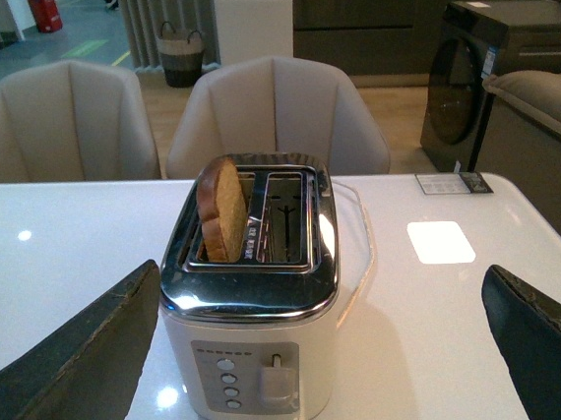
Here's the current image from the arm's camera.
How much space is there between your fingertips and the toaster at column 248, row 312?
1) 201 millimetres
2) 288 millimetres
3) 140 millimetres
4) 412 millimetres
1)
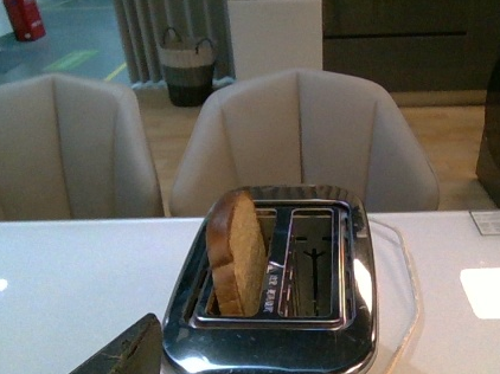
How much space is there between your fingertips and the tan slice at column 235, row 255?
1) 124 millimetres
2) 262 millimetres
2)
